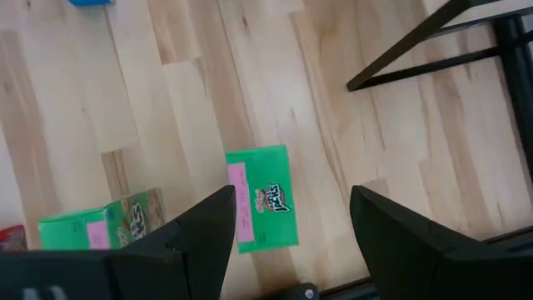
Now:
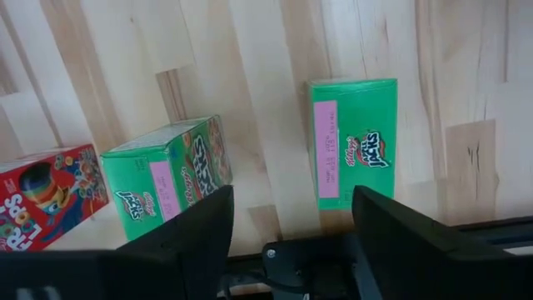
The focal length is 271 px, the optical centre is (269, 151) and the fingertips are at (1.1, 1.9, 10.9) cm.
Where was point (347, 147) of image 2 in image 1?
[256, 198]
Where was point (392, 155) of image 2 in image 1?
[291, 201]
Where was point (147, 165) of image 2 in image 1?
[85, 226]
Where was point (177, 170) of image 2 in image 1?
[114, 231]
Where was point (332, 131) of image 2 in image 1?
[243, 185]
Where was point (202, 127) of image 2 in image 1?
[142, 196]
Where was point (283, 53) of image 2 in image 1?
[215, 134]
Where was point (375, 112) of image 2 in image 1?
[273, 168]
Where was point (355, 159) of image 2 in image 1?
[263, 206]
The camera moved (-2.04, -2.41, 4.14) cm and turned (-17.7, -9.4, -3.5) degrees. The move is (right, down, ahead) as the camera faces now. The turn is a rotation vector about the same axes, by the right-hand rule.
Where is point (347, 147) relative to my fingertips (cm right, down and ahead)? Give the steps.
Match in image 1: (256, 198)
Lens distortion: small
With the camera's turn undone = (256, 198) rotated by (17.7, 9.4, 3.5) degrees = (301, 114)
Disparity in x = 301 - 347 = -46 px
Pixels from centre = 301 - 269 = 32 px
Depth = (focal length × move right - pixels from centre × move ahead) / disparity = (271 × (-2.04) - 32 × 4.14) / (-46) = (-552.84 - 132.48) / (-46) = -685.32 / (-46) = 14.9 cm
Right of the camera = (x - centre x) × depth / focal length = (347 - 269) × 14.9 / 271 = 4.3 cm
Down from the camera = (y - centre y) × depth / focal length = (147 - 151) × 14.9 / 271 = -0.2 cm
From the fingertips = (right, down, depth) - fingertips = (4.3, -0.2, 14.9) - (1.1, 1.9, 10.9) = (3.2, -2.1, 4.0) cm
Would the fingertips close on that exact spot? no
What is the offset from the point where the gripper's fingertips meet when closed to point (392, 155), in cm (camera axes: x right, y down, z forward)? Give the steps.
Match in image 1: (291, 201)
Lens distortion: small
With the camera's turn undone = (291, 201) rotated by (17.7, 9.4, 3.5) degrees = (336, 119)
Disparity in x = 336 - 392 = -56 px
Pixels from centre = 336 - 269 = 67 px
Depth = (focal length × move right - pixels from centre × move ahead) / disparity = (271 × (-2.04) - 67 × 4.14) / (-56) = (-552.84 - 277.38) / (-56) = -830.22 / (-56) = 14.8 cm
Right of the camera = (x - centre x) × depth / focal length = (392 - 269) × 14.8 / 271 = 6.7 cm
Down from the camera = (y - centre y) × depth / focal length = (155 - 151) × 14.8 / 271 = 0.2 cm
From the fingertips = (right, down, depth) - fingertips = (6.7, 0.2, 14.8) - (1.1, 1.9, 10.9) = (5.6, -1.7, 3.9) cm
Would the fingertips close on that exact spot? no
